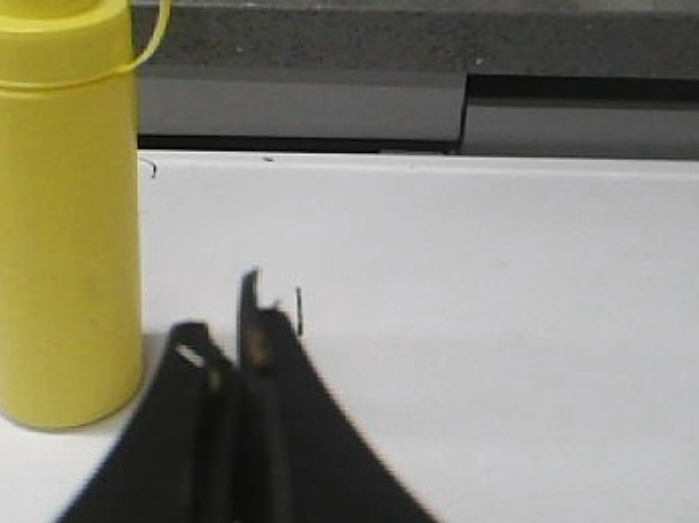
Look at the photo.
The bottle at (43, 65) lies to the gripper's left.
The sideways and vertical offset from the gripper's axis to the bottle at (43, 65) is 2 inches to the left and 1 inch down.
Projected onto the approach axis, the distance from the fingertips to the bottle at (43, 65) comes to 8 inches.
